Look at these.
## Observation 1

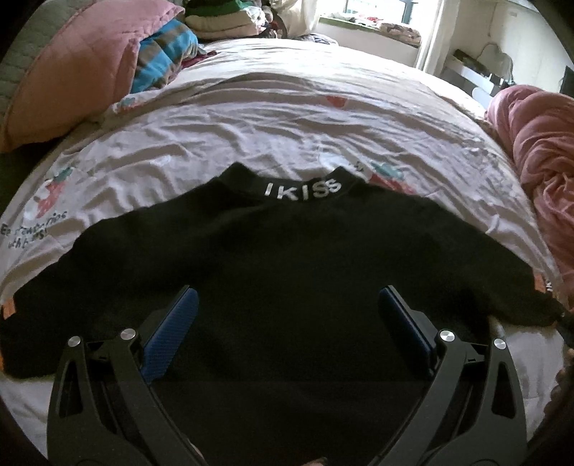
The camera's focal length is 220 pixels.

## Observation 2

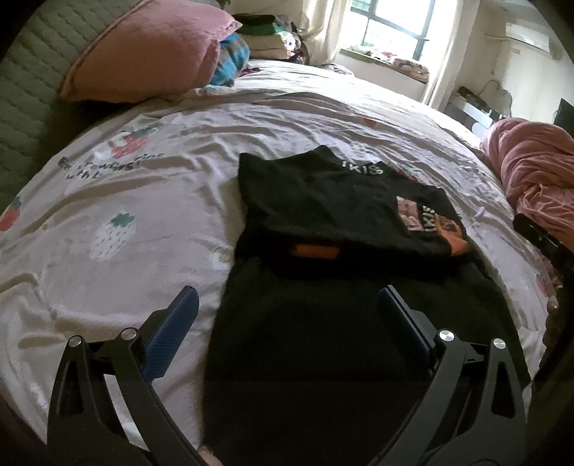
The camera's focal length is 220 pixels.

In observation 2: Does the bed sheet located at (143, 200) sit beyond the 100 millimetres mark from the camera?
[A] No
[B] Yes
B
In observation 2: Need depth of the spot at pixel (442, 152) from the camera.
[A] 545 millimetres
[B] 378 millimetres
A
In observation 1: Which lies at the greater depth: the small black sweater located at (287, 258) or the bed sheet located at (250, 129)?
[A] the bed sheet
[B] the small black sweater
A
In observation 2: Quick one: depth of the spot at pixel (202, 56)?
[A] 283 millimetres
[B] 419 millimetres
B
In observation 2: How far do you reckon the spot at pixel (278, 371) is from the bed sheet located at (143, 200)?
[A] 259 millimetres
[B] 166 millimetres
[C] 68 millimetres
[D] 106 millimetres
A
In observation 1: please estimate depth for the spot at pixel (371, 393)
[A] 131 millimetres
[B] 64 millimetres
A
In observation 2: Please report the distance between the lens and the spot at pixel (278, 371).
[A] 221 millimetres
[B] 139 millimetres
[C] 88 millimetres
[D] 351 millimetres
B
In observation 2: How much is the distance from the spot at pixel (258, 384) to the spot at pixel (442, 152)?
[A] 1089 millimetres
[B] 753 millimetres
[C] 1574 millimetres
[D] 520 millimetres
B
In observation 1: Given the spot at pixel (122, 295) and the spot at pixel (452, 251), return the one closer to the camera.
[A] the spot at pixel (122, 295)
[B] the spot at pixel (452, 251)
A
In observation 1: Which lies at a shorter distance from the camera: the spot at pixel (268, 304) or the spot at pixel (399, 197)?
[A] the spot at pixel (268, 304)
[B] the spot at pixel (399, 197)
A
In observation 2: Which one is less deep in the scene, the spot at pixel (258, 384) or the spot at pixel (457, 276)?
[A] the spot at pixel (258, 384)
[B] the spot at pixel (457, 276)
A
